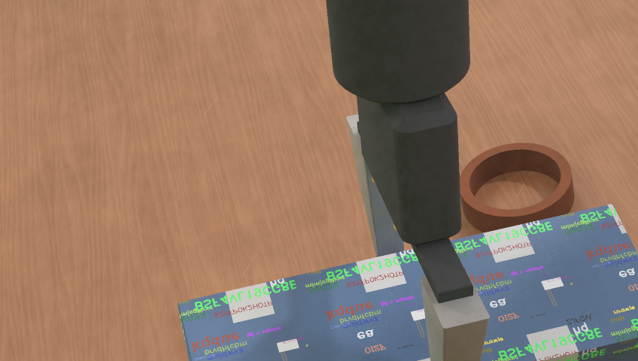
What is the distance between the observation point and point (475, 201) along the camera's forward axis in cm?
113.2

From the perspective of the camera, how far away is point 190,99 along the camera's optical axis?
1.372 meters

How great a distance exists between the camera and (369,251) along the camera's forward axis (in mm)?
1148

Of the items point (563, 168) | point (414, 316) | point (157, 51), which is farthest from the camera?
point (157, 51)

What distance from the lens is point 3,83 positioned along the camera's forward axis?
1468 millimetres

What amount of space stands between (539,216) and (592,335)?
0.522 m

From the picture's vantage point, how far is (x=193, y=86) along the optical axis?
4.554ft

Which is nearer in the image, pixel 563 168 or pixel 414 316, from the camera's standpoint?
pixel 414 316

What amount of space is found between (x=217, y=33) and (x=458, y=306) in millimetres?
964

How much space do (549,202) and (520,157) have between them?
7.6cm

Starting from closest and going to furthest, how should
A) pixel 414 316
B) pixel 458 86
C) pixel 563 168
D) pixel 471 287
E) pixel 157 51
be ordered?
pixel 471 287
pixel 414 316
pixel 563 168
pixel 458 86
pixel 157 51

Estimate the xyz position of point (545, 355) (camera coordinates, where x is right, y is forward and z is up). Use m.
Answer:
(0.097, 0.589, -0.075)

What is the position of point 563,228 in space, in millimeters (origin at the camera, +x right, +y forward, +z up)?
(112, 632, -22)

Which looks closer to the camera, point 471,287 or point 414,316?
point 471,287

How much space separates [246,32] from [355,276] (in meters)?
0.854

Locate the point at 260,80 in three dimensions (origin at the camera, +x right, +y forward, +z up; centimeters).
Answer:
(-5.8, 137.3, 10.0)

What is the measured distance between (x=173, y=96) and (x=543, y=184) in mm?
409

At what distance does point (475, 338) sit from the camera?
1.739 ft

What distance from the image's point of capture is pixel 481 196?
3.843 feet

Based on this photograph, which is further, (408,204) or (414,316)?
(414,316)

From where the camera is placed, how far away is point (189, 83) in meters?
1.395

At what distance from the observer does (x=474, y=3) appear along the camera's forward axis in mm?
1398

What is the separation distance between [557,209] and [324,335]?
1.817 ft
